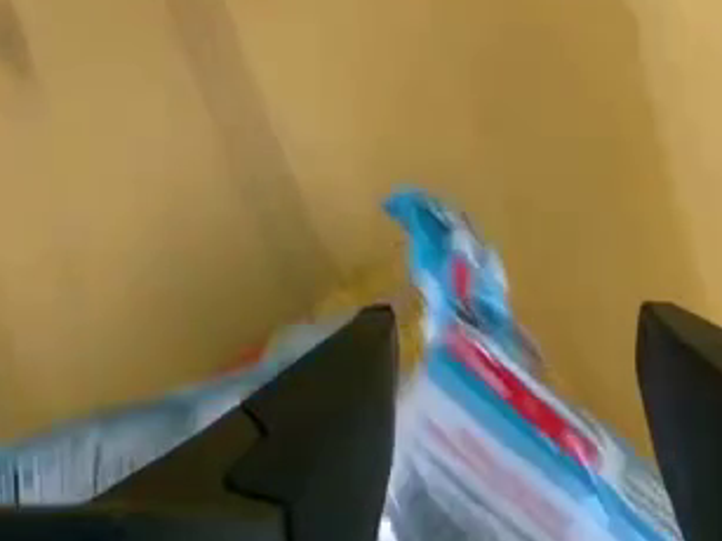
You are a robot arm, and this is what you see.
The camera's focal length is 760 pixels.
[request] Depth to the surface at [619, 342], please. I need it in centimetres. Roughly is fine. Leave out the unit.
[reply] 18
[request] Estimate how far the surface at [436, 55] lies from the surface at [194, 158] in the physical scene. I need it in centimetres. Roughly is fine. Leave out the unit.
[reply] 6
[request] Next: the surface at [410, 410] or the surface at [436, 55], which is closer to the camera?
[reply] surface at [410, 410]
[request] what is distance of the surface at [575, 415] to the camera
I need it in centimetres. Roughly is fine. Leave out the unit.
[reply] 14
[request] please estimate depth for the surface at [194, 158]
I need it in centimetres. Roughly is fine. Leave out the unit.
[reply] 18
